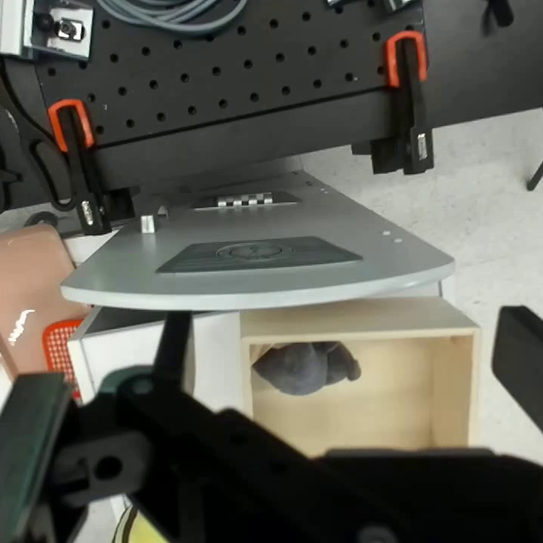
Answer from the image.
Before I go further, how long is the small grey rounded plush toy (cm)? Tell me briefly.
It comes to about 5.6 cm.
